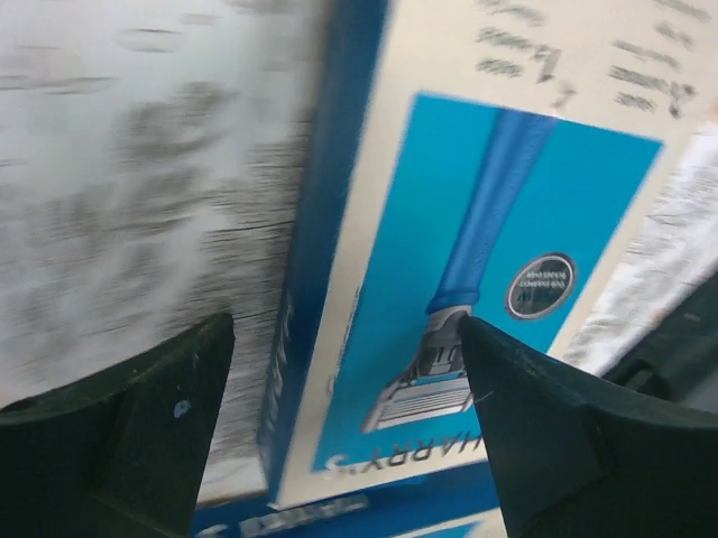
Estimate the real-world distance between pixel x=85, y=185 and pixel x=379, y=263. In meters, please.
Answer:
I'd say 0.080 meters.
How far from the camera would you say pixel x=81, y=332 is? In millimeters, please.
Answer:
Somewhere near 134 millimeters.
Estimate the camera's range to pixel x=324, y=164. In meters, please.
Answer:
That's 0.118 meters.
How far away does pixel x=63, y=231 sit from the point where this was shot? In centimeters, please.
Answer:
Estimated at 11.7 centimeters.
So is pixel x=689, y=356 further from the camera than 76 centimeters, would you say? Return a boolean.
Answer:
false
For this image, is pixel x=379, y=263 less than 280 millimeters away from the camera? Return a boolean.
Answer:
true
